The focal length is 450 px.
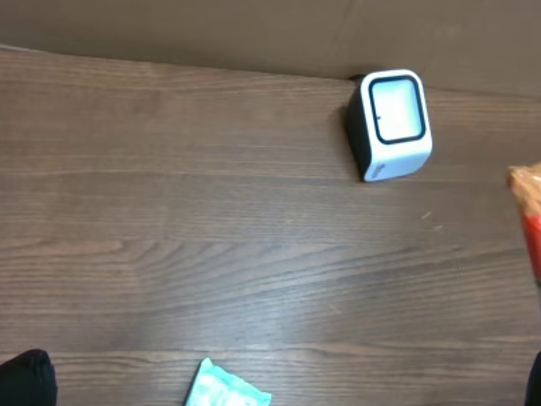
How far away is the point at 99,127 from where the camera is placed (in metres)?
0.57

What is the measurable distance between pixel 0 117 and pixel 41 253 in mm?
184

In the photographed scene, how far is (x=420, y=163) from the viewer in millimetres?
594

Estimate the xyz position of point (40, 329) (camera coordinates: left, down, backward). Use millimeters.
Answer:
(243, 134, -474)

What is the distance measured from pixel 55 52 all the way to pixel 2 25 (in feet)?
0.21

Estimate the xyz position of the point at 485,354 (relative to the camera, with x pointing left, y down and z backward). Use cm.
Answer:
(-27.1, 19.1, -54.6)

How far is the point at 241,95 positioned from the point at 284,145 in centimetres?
9.3

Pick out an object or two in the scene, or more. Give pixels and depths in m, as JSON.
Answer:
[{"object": "scanner", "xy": [393, 123], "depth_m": 0.564}]

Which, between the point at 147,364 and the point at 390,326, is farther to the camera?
the point at 390,326

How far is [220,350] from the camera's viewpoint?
1.627 feet

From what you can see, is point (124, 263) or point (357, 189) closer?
point (124, 263)

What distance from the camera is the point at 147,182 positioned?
556 mm

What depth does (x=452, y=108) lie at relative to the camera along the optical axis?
27.01 inches

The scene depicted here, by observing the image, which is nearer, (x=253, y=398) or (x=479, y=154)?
(x=253, y=398)

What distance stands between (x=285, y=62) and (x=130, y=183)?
0.28 metres

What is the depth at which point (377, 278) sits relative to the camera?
1.836 feet

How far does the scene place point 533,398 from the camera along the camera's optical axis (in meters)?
0.09

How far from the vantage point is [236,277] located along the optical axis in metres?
0.53
